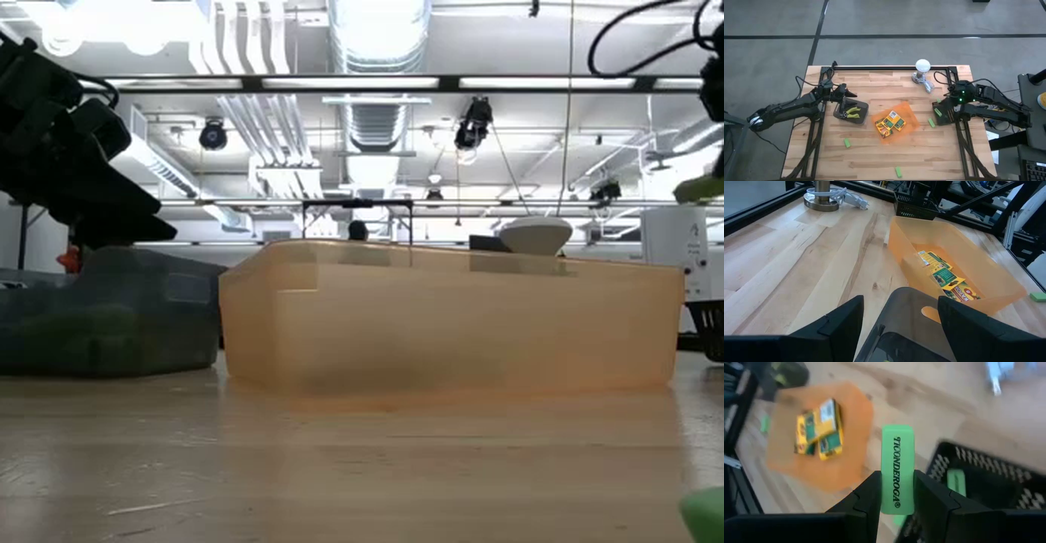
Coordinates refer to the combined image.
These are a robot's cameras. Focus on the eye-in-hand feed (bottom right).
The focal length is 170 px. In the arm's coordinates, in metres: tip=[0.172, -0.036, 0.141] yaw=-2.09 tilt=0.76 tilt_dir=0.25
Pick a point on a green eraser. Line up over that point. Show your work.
Green eraser: at (897, 468)
Where the gripper would land: (899, 479)
Error right in the image ≈ 0.003 m
Error up in the image ≈ 0.007 m
Image right, in the arm's axes = (cos(yaw), sin(yaw)) = (cos(-2.09), sin(-2.09)) = (-0.496, -0.868)
Image up, in the arm's axes = (-sin(yaw), cos(yaw)) = (0.868, -0.496)
Move = error right × image right + error up × image up = 0.003 × (-0.496, -0.868) + 0.007 × (0.868, -0.496) = (0.005, -0.006) m
New position = tip + move = (0.172, -0.036) + (0.005, -0.006) = (0.177, -0.042) m
Length of the move = √(0.005² + (-0.006)²) = 0.008 m
Lined up to begin with (within 0.02 m)? 0.008 < 0.02, so yes
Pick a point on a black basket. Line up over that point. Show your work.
Black basket: at (986, 477)
Where the gripper would land: (899, 479)
Error right in the image ≈ 0.043 m
Error up in the image ≈ 0.001 m
Image right, in the arm's axes = (cos(yaw), sin(yaw)) = (cos(-2.09), sin(-2.09)) = (-0.496, -0.868)
Image up, in the arm's axes = (-sin(yaw), cos(yaw)) = (0.868, -0.496)
Move = error right × image right + error up × image up = 0.043 × (-0.496, -0.868) + 0.001 × (0.868, -0.496) = (-0.020, -0.038) m
New position = tip + move = (0.172, -0.036) + (-0.020, -0.038) = (0.152, -0.074) m
Length of the move = √((-0.020)² + (-0.038)²) = 0.043 m
Lined up to begin with (within 0.02 m)? 0.043 ≥ 0.02, so no
